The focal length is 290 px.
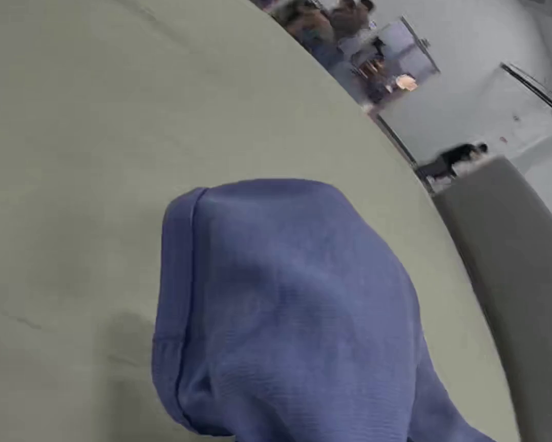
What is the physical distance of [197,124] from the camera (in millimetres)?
256

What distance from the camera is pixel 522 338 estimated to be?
757 millimetres

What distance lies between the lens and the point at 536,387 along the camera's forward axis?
612 millimetres

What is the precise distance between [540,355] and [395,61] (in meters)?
7.25

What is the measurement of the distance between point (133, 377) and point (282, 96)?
1.529ft

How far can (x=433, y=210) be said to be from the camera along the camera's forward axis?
4.064 feet

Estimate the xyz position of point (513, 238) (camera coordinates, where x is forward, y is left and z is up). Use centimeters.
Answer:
(99.6, -103.4, -2.4)

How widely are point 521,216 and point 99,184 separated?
1.48 meters

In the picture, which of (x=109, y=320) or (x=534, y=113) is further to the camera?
(x=534, y=113)

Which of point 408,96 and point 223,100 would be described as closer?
point 223,100

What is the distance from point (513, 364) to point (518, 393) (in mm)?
114

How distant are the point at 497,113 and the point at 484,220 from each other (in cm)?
797.7

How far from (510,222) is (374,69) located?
659.5 centimetres

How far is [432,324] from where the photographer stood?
0.41 m

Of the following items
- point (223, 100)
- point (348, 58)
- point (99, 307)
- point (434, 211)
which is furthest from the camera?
point (348, 58)

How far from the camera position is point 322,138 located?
0.50m

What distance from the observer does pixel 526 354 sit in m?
0.71

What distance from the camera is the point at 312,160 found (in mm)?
402

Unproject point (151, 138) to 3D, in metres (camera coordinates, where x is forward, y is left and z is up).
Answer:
(0.206, 0.093, 0.064)

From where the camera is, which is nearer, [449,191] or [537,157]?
[449,191]

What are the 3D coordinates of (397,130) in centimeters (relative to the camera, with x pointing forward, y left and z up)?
(738.3, -318.1, 260.9)

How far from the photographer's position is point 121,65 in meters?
0.23

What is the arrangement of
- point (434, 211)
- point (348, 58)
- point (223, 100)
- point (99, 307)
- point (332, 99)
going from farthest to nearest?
1. point (348, 58)
2. point (434, 211)
3. point (332, 99)
4. point (223, 100)
5. point (99, 307)
